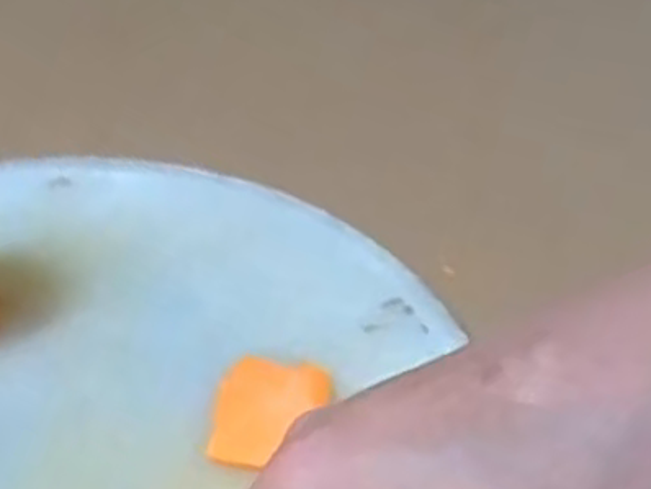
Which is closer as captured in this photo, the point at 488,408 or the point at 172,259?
the point at 488,408

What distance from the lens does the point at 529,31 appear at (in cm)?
73.9

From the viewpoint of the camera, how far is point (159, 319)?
371 mm

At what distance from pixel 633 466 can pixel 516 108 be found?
0.65 m

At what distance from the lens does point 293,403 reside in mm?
333

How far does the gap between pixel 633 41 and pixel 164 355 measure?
487 mm

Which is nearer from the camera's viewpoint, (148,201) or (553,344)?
(553,344)

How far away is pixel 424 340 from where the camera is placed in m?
0.36

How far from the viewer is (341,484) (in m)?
0.17

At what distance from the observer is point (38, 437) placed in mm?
326

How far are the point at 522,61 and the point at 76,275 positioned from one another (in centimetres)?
45.7

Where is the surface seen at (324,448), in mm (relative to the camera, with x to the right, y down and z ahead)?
(0, 35, 176)

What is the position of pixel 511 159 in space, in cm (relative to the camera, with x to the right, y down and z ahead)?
(14.6, -6.7, 82.5)

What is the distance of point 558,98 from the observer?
0.77m

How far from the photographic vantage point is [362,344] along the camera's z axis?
359mm

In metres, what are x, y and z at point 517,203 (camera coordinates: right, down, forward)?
(0.157, -0.033, 0.857)

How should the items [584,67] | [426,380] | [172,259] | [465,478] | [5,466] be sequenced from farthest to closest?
[584,67] > [172,259] > [5,466] > [426,380] > [465,478]

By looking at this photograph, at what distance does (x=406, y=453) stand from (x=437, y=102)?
65.3cm

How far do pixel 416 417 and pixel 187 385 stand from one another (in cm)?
17.7

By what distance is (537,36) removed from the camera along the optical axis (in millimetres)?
738

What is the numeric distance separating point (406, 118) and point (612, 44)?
0.554 feet

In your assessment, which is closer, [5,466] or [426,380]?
[426,380]

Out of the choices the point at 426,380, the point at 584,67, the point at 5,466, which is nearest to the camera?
the point at 426,380
